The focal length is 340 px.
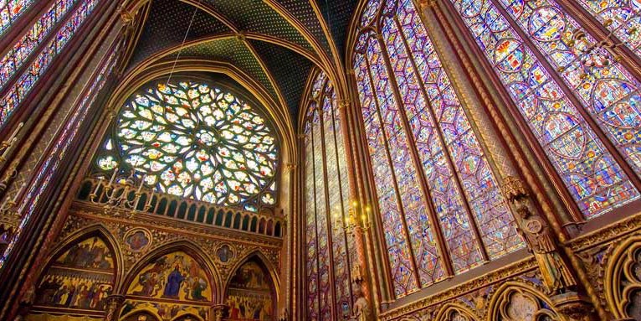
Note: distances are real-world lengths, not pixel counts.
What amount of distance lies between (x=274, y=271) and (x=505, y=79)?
868cm

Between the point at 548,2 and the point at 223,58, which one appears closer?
the point at 548,2

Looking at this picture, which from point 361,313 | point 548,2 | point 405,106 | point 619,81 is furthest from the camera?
point 405,106

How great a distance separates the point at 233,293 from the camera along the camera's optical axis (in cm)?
1035

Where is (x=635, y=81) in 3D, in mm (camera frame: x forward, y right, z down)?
(4312, 4020, -1004)

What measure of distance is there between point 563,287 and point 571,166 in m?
1.72

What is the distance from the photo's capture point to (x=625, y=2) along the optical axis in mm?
4629

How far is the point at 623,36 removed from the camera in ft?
14.8

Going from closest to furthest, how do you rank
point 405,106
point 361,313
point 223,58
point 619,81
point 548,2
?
point 619,81 < point 548,2 < point 361,313 < point 405,106 < point 223,58

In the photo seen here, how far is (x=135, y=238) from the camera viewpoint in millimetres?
9750

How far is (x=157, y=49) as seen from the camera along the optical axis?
12.4 m

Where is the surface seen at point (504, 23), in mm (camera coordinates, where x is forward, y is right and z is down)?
(6375, 3465, -2573)

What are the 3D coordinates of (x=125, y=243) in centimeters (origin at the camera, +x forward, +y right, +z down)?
(953, -549, 234)

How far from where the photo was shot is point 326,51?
12125 mm

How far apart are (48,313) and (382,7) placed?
1230 centimetres

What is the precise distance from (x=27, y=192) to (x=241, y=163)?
7.89 meters

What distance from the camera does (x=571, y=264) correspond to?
4148mm

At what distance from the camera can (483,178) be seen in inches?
231

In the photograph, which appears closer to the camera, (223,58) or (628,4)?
(628,4)

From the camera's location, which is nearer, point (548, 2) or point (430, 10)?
point (548, 2)

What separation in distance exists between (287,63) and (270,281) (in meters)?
8.59

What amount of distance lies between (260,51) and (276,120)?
292cm

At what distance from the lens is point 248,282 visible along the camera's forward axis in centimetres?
1084
